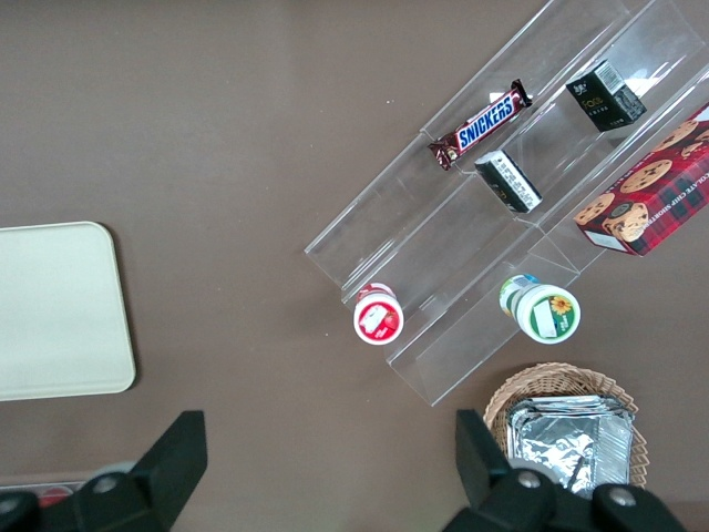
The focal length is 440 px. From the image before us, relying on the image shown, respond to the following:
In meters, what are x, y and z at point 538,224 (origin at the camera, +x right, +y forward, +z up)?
(0.233, 0.578, 0.050)

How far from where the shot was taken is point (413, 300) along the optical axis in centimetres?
62.5

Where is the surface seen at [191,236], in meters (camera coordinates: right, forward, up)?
(-0.243, 0.627, 0.037)

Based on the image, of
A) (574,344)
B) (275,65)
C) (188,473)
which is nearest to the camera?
(188,473)

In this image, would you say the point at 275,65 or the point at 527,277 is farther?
the point at 275,65

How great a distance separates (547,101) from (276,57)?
0.361 m

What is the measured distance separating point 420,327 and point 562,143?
12.32 inches

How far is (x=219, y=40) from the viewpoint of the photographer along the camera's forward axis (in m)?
0.584

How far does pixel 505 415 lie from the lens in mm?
621

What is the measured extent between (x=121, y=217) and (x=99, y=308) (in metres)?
0.139

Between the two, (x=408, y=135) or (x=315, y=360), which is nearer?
(x=408, y=135)

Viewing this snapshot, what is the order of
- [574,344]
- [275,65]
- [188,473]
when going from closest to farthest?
[188,473], [275,65], [574,344]

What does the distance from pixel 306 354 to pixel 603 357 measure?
17.06 inches

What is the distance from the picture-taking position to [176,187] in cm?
61.7

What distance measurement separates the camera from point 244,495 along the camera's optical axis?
68.4cm

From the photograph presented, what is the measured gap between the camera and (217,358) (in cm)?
65.4

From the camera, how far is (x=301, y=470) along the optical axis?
677 mm

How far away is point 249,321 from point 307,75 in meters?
0.354

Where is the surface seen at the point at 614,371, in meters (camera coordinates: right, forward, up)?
(0.370, 0.647, -0.160)

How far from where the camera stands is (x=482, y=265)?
24.47 inches

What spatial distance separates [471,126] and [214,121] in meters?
0.341

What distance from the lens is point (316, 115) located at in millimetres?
597

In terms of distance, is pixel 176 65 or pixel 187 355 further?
pixel 187 355
